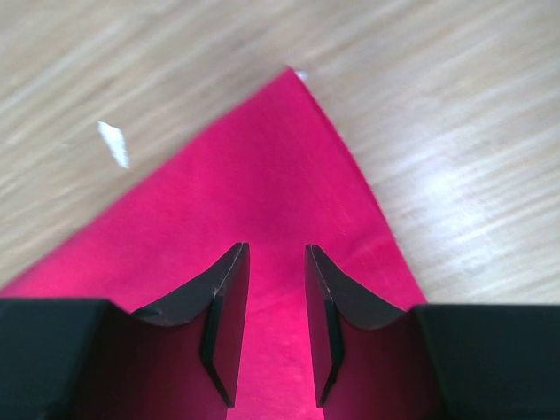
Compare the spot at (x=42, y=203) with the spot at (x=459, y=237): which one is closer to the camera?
spot at (x=459, y=237)
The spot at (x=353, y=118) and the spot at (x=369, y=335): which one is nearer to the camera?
spot at (x=369, y=335)
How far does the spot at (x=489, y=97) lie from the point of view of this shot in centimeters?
17.4
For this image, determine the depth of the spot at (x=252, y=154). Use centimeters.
19.4
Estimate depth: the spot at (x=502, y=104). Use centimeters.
17.3
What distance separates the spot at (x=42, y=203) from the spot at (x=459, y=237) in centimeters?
25.8
